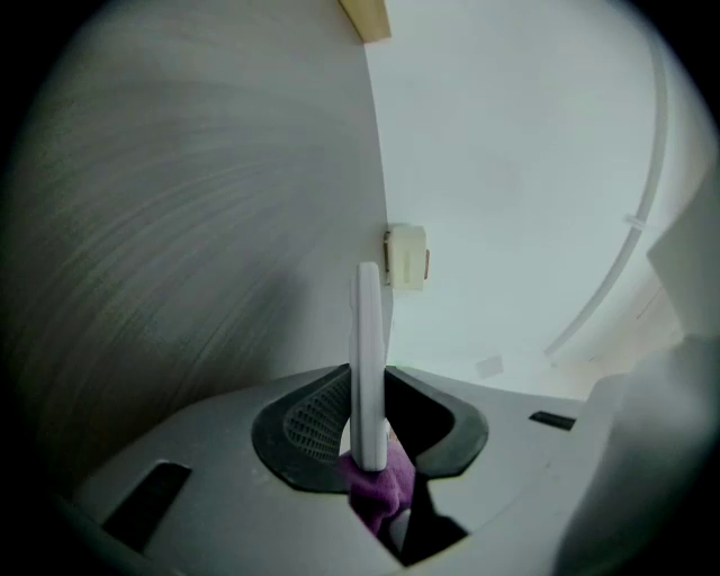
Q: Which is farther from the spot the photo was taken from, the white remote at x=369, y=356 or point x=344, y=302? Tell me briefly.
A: Point x=344, y=302, I'd say.
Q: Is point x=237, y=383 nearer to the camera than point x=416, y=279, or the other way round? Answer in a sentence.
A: Point x=237, y=383 is closer.
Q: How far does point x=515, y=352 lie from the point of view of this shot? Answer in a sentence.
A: Point x=515, y=352 sits about 38.8 inches away.
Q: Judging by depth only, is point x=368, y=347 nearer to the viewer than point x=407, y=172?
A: yes
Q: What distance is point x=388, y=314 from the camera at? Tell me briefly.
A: About 27.6 inches.
